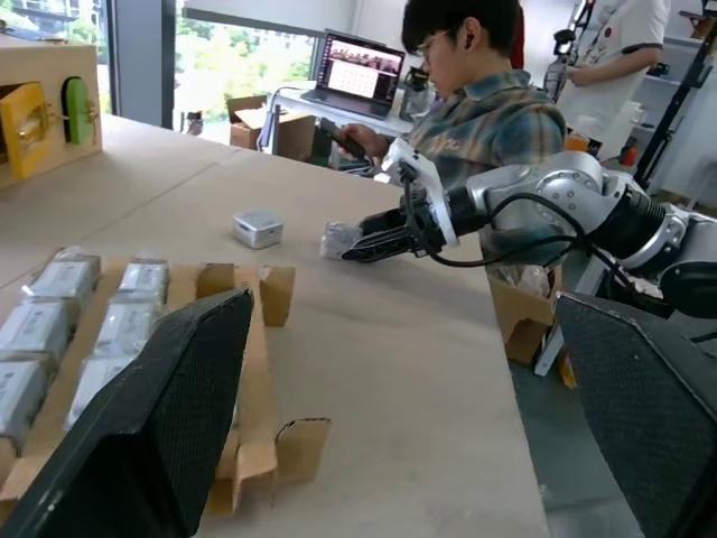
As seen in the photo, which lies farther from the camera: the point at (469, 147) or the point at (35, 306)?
The point at (469, 147) is further.
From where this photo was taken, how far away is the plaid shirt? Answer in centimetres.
Somewhere near 87.2cm.
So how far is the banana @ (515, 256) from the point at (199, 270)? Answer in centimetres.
I can't find the banana in this picture.
